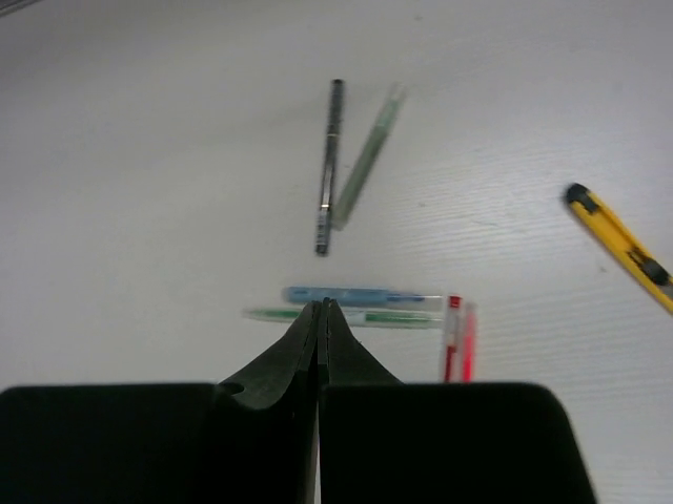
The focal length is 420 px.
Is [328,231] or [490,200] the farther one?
[328,231]

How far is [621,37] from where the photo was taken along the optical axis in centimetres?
28.2

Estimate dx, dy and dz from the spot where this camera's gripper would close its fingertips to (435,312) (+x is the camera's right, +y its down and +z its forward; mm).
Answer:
(72, 20, 137)

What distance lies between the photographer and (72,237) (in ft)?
1.302

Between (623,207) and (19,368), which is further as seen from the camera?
(19,368)

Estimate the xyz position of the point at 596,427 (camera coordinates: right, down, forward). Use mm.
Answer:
(156, 105, 249)

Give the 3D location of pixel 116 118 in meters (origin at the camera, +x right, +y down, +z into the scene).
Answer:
(-0.219, -0.135, 0.405)

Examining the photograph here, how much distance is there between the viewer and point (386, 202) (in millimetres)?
310

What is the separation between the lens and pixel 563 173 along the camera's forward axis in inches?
10.93

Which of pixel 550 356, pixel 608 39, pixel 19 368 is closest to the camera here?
pixel 550 356

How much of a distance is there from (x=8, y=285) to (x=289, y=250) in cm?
30.6

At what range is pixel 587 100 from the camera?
281 millimetres

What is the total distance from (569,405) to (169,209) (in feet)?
1.120

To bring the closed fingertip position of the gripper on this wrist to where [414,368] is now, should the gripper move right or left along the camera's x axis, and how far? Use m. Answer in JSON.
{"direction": "right", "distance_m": 0.058}

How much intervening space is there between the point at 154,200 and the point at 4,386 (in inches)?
9.08

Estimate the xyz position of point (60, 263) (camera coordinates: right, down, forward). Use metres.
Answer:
(-0.268, 0.008, 0.396)

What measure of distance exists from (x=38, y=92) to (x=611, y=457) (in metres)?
0.605

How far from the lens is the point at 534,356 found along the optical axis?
265 millimetres

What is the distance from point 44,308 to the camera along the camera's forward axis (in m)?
0.392

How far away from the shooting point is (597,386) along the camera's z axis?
0.252 metres

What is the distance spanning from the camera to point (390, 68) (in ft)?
1.076

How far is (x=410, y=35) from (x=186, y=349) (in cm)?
31.1

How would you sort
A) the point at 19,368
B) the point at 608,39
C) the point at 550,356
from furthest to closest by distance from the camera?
1. the point at 19,368
2. the point at 608,39
3. the point at 550,356

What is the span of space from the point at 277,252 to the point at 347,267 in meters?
0.060

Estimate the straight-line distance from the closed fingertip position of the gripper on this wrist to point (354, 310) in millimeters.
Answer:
154

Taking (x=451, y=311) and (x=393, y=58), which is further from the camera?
(x=393, y=58)

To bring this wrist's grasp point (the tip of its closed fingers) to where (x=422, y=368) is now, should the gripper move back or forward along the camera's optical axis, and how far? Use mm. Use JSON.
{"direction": "forward", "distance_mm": 135}
